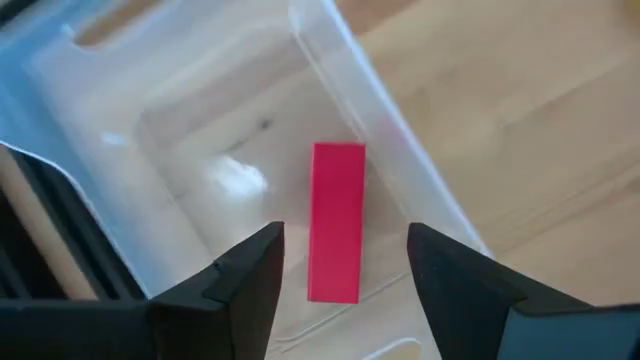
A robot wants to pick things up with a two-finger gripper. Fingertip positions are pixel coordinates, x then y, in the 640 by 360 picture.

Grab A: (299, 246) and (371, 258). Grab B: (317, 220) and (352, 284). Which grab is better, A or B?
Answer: A

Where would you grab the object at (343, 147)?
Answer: [[294, 218], [379, 221]]

